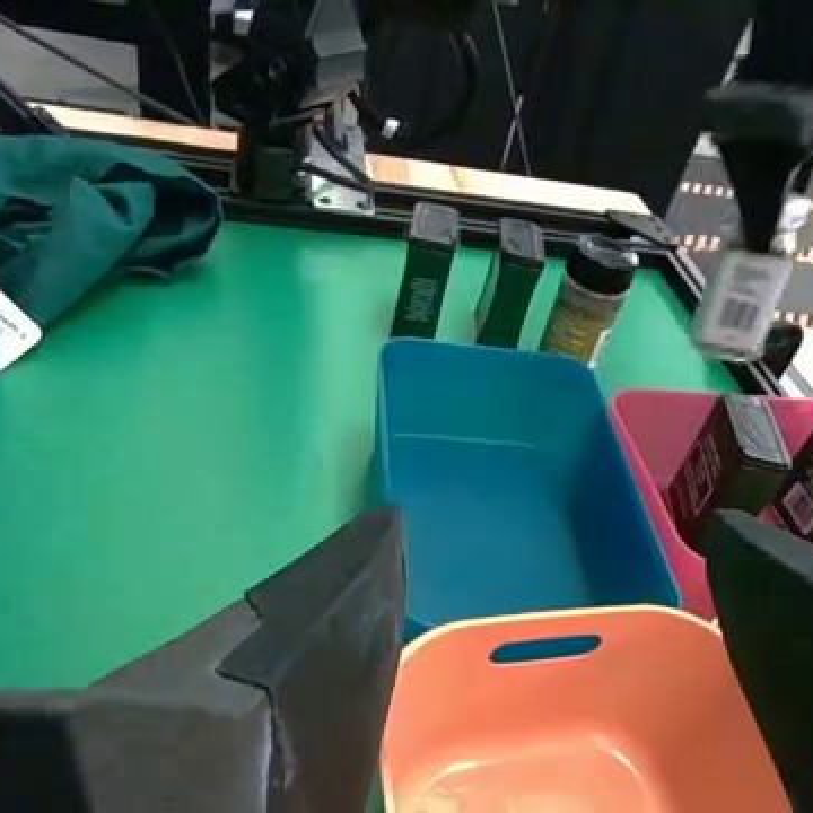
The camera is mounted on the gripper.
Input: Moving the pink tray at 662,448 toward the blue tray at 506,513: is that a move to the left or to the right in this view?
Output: left
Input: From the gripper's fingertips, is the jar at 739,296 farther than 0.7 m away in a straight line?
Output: no
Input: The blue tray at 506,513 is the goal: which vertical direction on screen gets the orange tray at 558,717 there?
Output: up
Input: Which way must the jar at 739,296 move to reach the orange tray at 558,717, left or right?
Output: left
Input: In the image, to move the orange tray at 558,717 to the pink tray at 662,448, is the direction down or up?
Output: up
